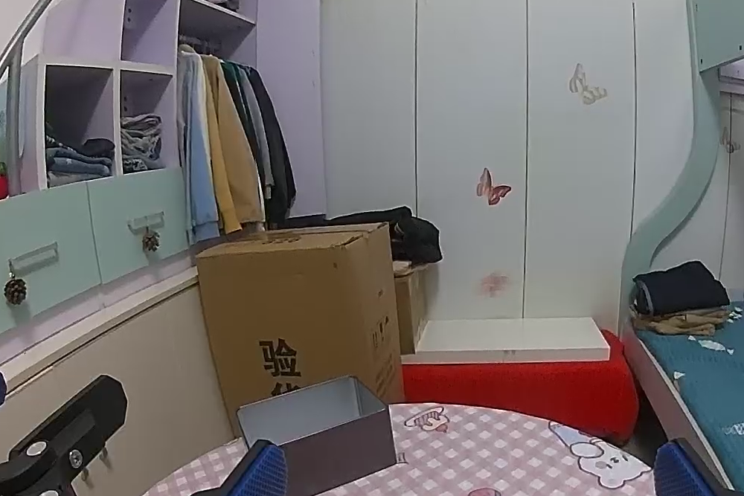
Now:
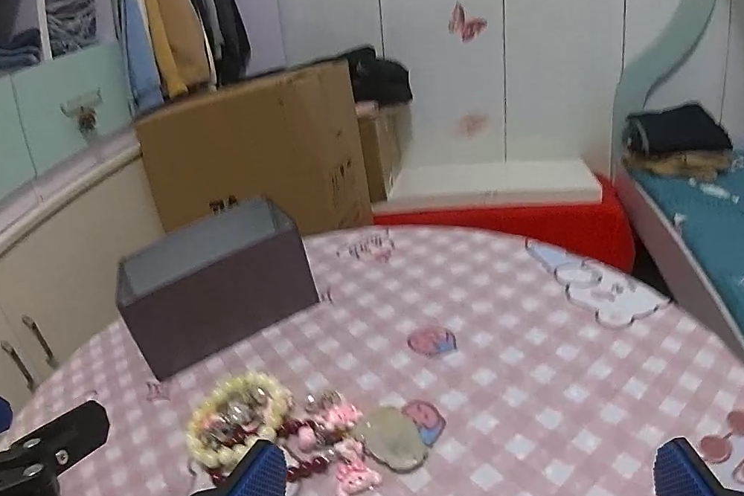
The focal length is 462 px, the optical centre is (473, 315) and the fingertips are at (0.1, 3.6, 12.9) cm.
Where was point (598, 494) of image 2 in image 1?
out of view
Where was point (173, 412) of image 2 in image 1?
out of view
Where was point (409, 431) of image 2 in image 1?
out of view
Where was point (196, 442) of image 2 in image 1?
out of view
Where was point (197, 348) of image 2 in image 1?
[304, 489]
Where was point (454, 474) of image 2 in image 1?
out of view
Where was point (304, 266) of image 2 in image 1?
[390, 438]
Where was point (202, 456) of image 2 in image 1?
out of view
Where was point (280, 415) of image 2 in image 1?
out of view
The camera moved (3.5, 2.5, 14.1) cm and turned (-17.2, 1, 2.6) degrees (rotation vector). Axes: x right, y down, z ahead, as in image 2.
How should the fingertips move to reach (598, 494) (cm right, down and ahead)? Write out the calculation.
Same point in image 1: out of view, so can't triangulate
Depth ≈ 19.8 cm
Right of the camera ≈ 5.8 cm
Down from the camera ≈ 8.4 cm
From the fingertips = (right, down, depth) - fingertips = (5.8, 8.4, 19.8) - (0.1, 3.6, 12.9) = (5.7, 4.8, 6.9) cm
Between the fingers? no
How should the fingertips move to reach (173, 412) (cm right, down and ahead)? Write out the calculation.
Same point in image 1: out of view, so can't triangulate
Depth ≈ 25.4 cm
Right of the camera ≈ -19.8 cm
Down from the camera ≈ 6.4 cm
From the fingertips = (right, down, depth) - fingertips = (-19.8, 6.4, 25.4) - (0.1, 3.6, 12.9) = (-19.9, 2.8, 12.5) cm
Between the fingers? no
